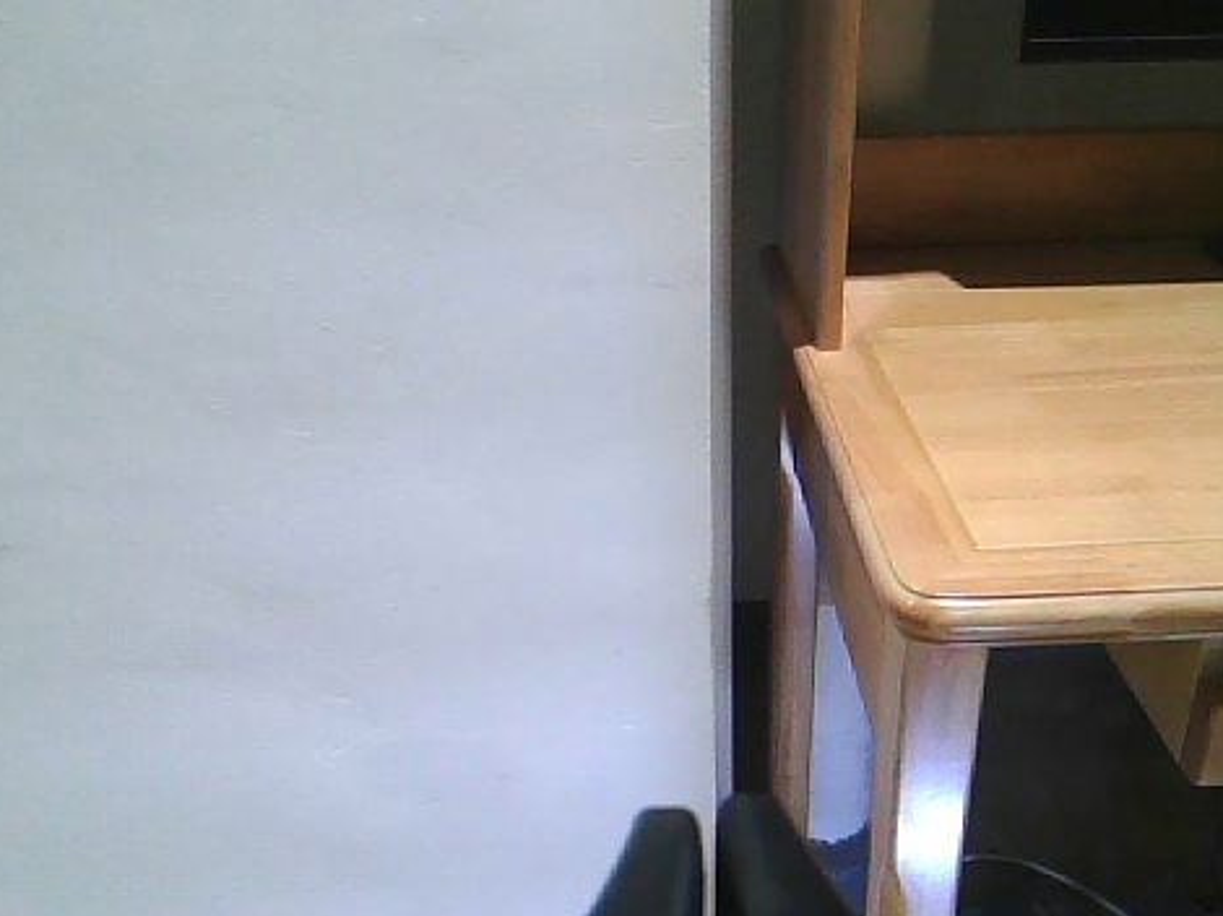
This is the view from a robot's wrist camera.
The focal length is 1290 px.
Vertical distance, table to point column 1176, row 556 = 0.0 cm
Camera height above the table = 29.3 cm
